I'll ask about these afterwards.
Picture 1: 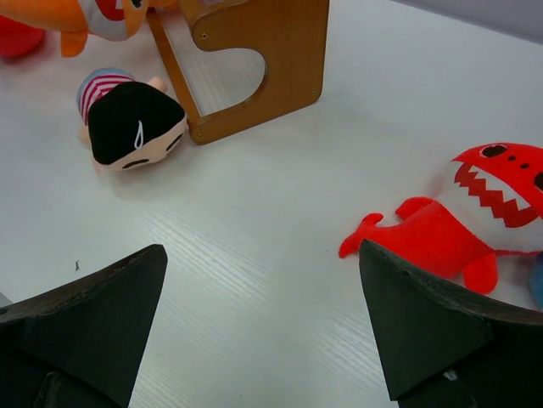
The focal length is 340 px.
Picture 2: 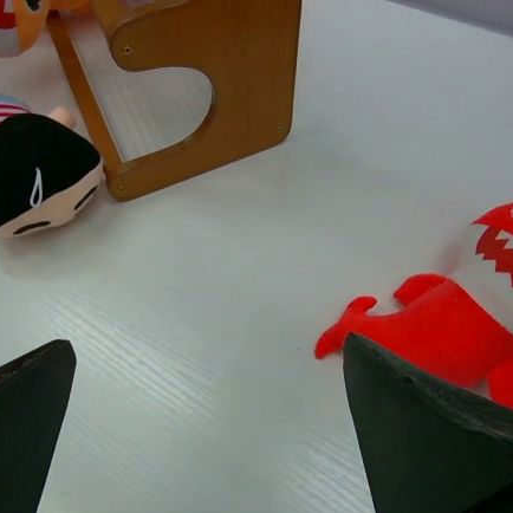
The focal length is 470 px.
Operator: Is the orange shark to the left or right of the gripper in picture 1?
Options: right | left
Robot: left
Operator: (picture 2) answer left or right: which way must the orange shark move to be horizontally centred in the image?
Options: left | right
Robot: right
